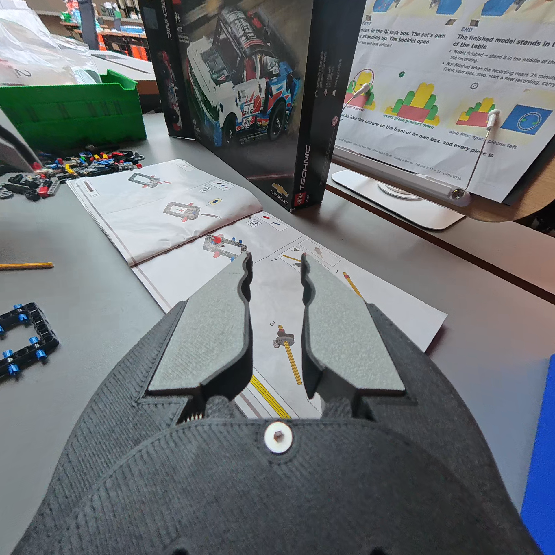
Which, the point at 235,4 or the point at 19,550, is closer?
the point at 19,550

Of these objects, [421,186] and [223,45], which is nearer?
[421,186]

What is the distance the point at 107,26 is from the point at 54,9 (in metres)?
1.288

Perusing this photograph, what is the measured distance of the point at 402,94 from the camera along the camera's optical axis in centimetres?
30.5

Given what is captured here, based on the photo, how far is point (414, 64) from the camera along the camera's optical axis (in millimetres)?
294

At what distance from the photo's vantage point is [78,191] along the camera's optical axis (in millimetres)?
360

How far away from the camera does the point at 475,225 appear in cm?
36.8

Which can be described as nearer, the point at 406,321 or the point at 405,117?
the point at 406,321

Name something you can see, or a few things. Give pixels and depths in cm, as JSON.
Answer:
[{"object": "green bin", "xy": [71, 111], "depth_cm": 43.9}, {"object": "stand", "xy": [405, 203], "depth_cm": 39.6}, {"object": "blue mat", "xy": [540, 450], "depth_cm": 15.3}]

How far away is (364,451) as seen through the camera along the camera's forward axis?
0.156 ft

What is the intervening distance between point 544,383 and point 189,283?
0.327 m

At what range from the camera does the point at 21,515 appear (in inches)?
4.92

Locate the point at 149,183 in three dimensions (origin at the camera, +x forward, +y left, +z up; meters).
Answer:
(0.395, 0.217, 0.160)

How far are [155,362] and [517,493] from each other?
0.226 metres

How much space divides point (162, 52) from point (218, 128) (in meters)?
0.194

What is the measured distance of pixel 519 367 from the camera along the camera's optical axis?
0.203 meters

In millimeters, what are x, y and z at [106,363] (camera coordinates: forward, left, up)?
(183, 134, -68)

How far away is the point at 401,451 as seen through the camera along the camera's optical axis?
0.048 meters
